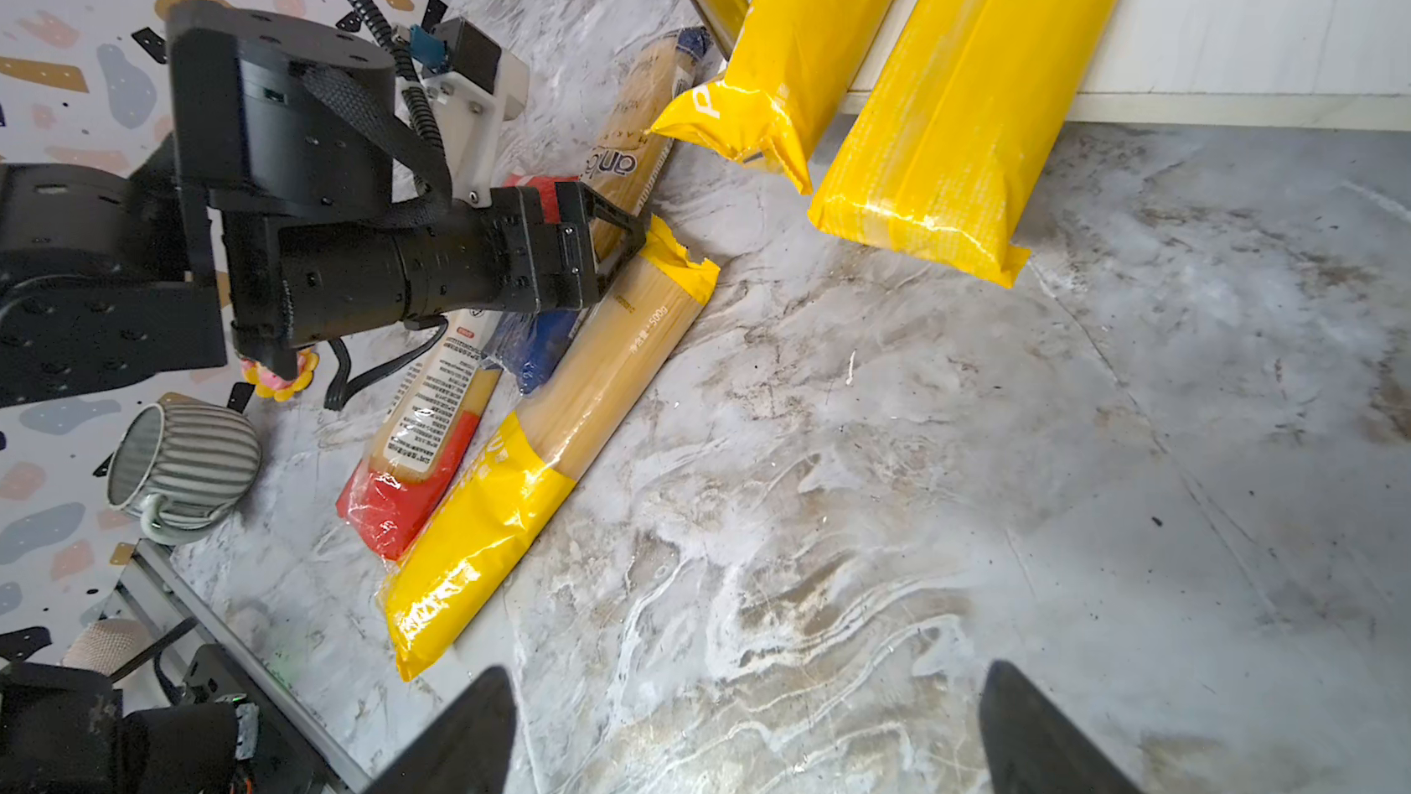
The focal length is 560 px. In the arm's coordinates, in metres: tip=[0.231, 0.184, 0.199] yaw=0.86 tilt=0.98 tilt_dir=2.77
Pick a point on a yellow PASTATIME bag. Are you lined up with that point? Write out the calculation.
Yellow PASTATIME bag: at (953, 137)
Where the gripper would land if it went straight down: (927, 664)
Gap right in the image ≈ 0.049 m
Gap up in the image ≈ 0.176 m
Image right, in the arm's axes = (cos(yaw), sin(yaw)) = (cos(0.86), sin(0.86)) = (0.652, 0.758)
Image up, in the arm's axes = (-sin(yaw), cos(yaw)) = (-0.758, 0.652)
Move = gap right · image right + gap up · image up = 0.049 · (0.652, 0.758) + 0.176 · (-0.758, 0.652) = (-0.101, 0.152) m
Goal = tip + move = (0.231, 0.184) + (-0.101, 0.152) = (0.130, 0.336) m
Distance to move = √((-0.101)² + 0.152²) = 0.182 m
Lined up (within 0.02 m)? 0.182 ≥ 0.02, so no
